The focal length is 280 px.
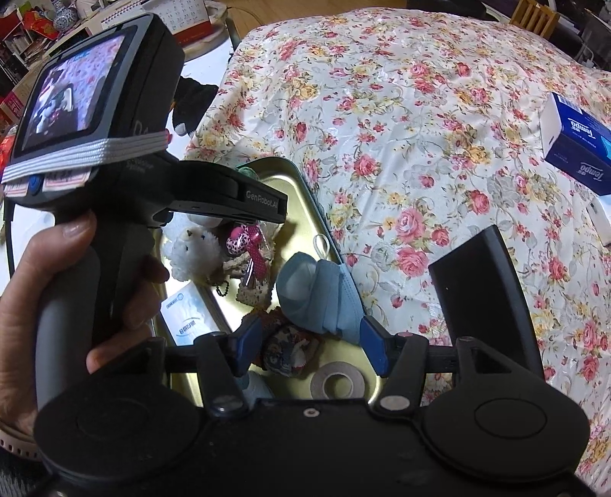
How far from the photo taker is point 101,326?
0.309 ft

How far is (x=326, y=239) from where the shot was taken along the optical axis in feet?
0.96

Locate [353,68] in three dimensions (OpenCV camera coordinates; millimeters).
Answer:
(55, -246, 321)

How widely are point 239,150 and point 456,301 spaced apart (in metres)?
0.29

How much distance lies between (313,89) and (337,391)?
33.7 centimetres

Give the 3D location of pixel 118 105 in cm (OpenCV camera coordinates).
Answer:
(-6.0, -4.5, 6.4)

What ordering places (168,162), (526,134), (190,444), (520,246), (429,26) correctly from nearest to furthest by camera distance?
(190,444), (168,162), (520,246), (526,134), (429,26)

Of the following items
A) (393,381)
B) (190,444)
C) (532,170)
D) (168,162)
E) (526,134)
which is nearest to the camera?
(190,444)

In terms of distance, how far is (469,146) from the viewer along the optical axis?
0.810ft

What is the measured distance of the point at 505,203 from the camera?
222mm

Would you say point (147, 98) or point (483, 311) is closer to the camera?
point (147, 98)

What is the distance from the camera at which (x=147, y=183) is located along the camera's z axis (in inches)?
3.59

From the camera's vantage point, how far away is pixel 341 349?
25.4 cm

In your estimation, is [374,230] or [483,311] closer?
[483,311]

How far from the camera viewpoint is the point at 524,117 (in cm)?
26.8

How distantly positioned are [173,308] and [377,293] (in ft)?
0.65

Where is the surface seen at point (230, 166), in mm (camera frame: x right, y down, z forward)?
(-104, -109, 337)

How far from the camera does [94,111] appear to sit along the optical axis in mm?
62

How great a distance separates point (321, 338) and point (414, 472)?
0.23 meters

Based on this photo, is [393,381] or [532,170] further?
[532,170]

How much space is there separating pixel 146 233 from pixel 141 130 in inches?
2.72

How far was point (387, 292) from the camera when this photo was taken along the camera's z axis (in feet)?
0.76

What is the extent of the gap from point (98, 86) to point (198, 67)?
1.925 feet
